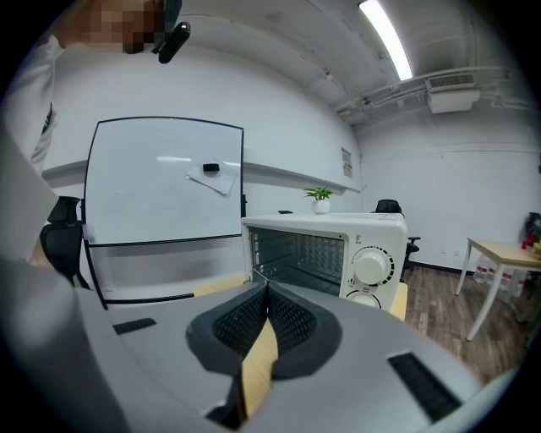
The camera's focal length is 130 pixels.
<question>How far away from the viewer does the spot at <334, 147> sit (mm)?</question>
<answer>About 1881 mm from the camera.</answer>
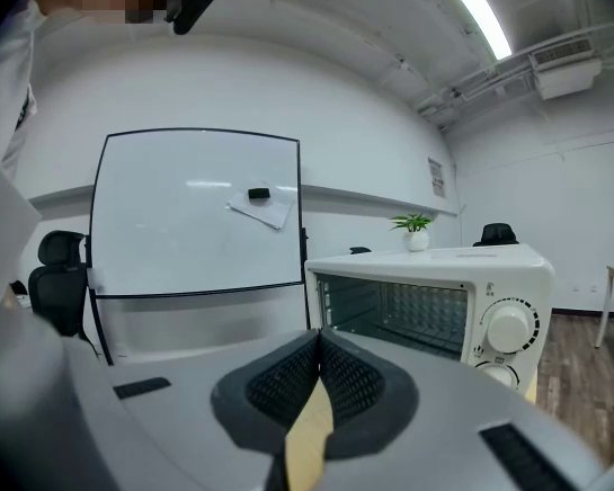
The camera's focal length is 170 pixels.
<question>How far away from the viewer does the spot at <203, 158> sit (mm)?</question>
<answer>About 769 mm from the camera.</answer>
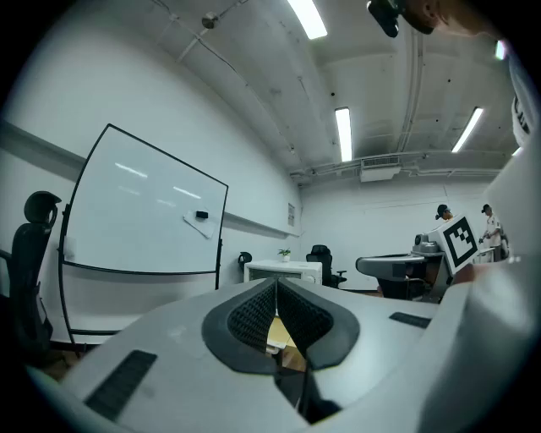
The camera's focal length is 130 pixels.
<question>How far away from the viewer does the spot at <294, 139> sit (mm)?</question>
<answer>About 2412 mm from the camera.</answer>
